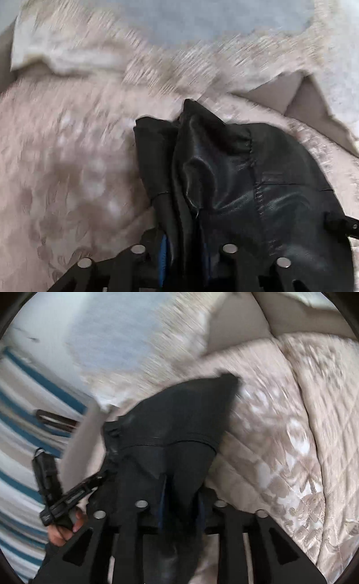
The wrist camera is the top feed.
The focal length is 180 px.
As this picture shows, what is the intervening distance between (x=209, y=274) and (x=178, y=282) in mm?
32

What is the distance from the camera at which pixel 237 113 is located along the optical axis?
0.321 m

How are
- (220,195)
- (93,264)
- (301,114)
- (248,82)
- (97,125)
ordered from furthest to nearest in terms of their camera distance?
(301,114), (248,82), (97,125), (220,195), (93,264)

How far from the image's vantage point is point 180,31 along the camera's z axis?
0.259m

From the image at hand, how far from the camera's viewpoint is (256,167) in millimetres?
130

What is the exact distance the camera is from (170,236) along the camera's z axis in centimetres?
9.5

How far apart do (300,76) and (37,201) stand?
53.2cm

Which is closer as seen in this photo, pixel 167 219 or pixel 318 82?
pixel 167 219

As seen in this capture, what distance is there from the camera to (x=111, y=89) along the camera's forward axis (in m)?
0.271

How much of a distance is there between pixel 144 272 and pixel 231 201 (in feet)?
0.246

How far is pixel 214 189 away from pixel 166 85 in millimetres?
234

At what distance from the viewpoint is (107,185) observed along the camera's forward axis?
0.501 feet

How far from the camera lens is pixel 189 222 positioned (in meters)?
0.101

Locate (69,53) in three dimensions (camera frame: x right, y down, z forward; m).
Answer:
(-0.195, -0.173, 0.243)

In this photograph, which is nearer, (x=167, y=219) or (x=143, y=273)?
(x=143, y=273)

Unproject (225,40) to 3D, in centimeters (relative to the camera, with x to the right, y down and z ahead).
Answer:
(8.0, -18.9, 27.0)

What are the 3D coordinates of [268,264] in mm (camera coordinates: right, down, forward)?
(40, 52, 59)

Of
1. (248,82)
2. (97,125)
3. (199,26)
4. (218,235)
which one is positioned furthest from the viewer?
(248,82)

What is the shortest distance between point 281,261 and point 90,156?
0.184m

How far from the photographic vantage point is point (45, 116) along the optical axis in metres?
0.194

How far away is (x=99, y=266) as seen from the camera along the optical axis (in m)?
0.062

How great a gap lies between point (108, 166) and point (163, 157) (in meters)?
0.071

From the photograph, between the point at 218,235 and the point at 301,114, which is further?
the point at 301,114
